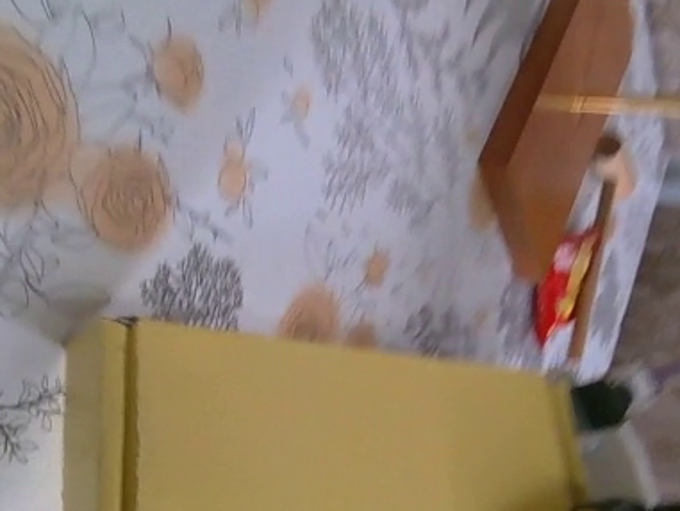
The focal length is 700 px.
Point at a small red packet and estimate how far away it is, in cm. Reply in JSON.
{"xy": [557, 297], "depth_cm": 49.7}
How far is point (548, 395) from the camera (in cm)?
28.8
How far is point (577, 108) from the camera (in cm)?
43.7
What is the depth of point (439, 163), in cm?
34.2
